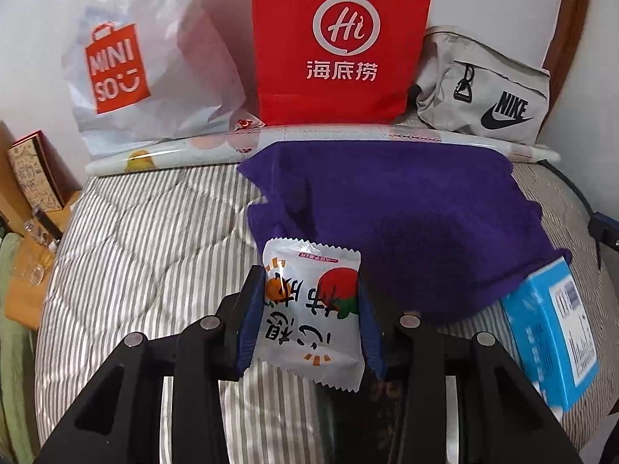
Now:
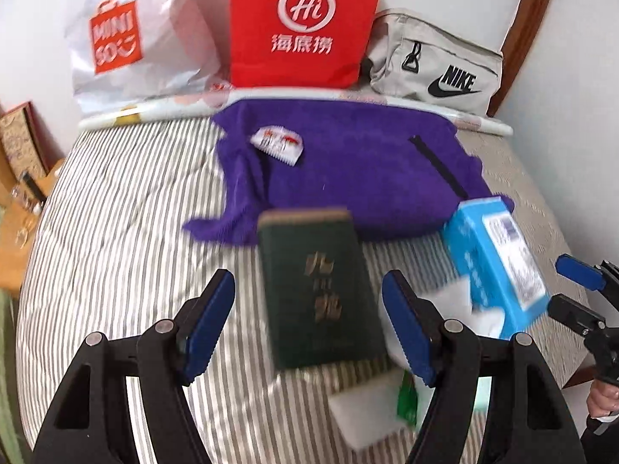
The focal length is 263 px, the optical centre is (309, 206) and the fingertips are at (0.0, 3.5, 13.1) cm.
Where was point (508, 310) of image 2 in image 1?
[562, 386]
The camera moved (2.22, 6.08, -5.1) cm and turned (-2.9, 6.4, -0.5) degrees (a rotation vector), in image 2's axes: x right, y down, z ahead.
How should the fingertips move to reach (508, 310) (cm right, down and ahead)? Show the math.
In image 1: (562, 386)
Lens distortion: too large to triangulate
Estimated depth ≈ 18.7 cm
Right of the camera ≈ 19.6 cm
Down from the camera ≈ 10.2 cm
Offset = (right, down, depth) − fingertips = (19.6, 10.2, 18.7) − (0.0, 3.5, 13.1) = (19.6, 6.7, 5.6) cm
Would the fingertips close on that exact spot? no
